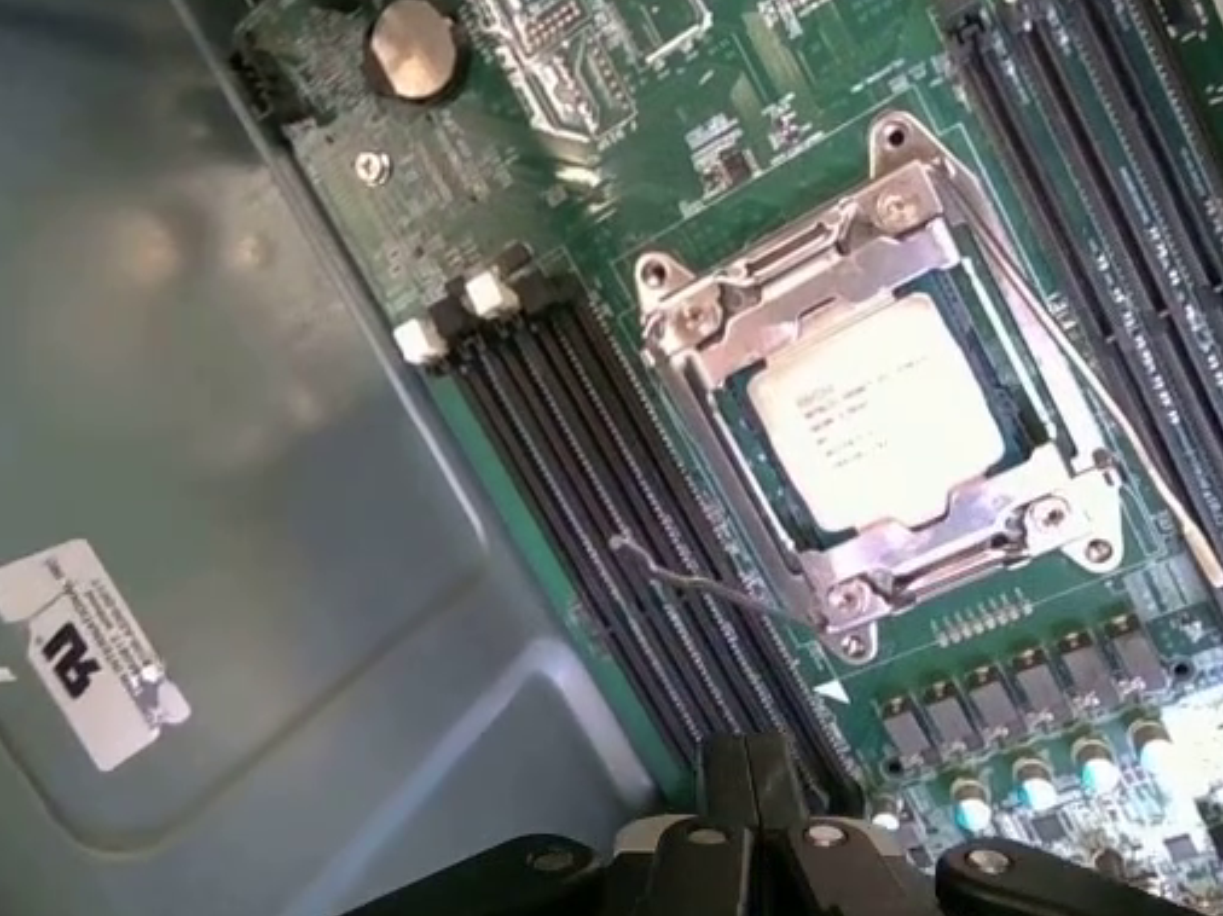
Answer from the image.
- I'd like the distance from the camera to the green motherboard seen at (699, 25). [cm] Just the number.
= 19.0
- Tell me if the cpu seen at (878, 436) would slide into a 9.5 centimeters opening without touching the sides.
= Yes.
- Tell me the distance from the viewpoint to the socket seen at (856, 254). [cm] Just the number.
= 18.7
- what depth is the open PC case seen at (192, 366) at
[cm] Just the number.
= 16.8
